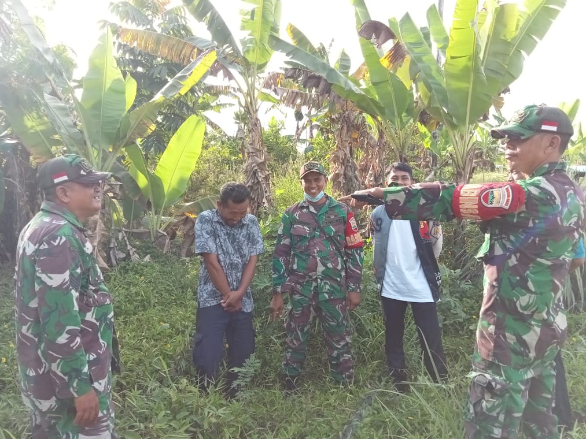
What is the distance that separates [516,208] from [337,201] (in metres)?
1.40

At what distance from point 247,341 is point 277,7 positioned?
5.12 metres

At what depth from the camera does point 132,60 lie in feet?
33.9

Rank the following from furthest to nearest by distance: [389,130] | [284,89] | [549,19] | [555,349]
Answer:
[284,89] → [389,130] → [549,19] → [555,349]

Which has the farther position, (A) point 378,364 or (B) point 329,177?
(B) point 329,177

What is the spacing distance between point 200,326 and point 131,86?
4.05m

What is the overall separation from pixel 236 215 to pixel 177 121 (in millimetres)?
8560

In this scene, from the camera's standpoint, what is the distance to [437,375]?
91.1 inches

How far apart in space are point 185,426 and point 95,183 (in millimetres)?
1469

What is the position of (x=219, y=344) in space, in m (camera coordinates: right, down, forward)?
(-0.53, 0.91, 2.75)

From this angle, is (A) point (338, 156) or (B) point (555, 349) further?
(A) point (338, 156)

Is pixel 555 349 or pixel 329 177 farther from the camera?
pixel 329 177

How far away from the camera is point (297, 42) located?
19.6 feet

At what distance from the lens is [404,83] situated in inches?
196

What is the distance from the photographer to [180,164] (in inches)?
218

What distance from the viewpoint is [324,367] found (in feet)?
10.5

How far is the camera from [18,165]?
16.0 ft

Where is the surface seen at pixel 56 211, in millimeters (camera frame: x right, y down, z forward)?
(-986, -35, 1579)

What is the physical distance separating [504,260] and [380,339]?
2006 millimetres

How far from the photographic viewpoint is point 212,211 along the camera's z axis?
2.87 m

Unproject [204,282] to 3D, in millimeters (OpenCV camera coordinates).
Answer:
(-650, 461, 2782)

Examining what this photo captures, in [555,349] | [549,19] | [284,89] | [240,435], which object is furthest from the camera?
[284,89]

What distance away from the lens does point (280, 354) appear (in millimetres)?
3271
